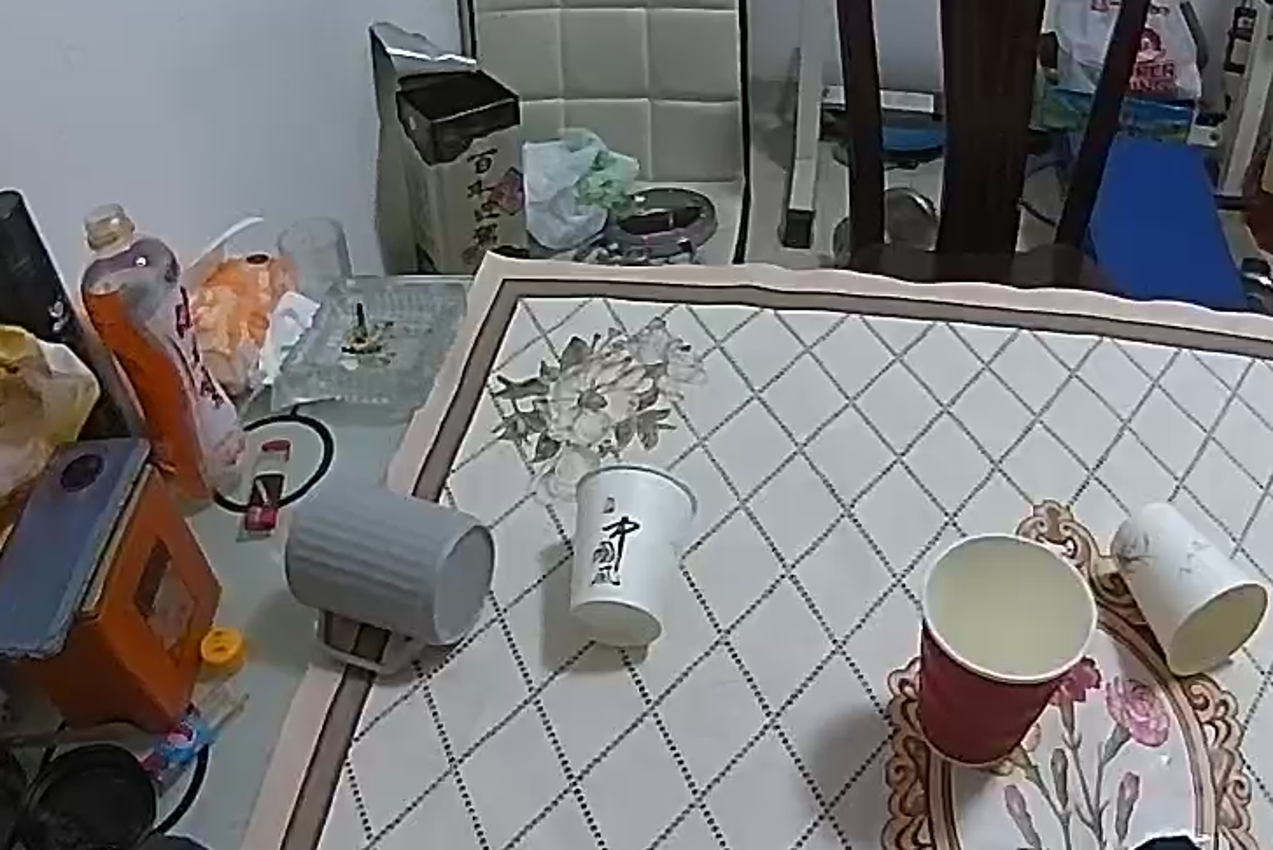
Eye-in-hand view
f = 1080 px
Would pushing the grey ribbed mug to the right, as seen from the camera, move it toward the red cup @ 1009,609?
Yes

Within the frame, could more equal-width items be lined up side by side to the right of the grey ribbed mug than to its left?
Yes

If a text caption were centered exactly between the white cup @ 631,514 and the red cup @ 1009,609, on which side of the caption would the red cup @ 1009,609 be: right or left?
Right

